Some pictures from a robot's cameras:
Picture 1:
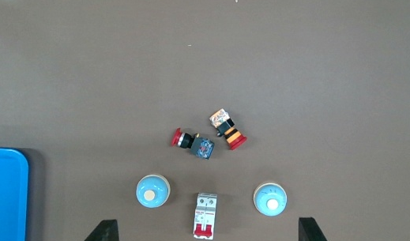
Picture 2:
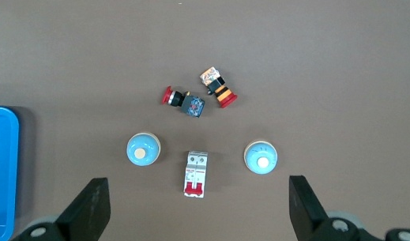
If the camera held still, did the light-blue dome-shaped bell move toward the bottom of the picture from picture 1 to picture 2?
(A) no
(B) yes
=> A
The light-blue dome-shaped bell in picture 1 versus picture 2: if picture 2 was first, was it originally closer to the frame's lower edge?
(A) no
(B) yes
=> A
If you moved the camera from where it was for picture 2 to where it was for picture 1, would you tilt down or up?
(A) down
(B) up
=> B
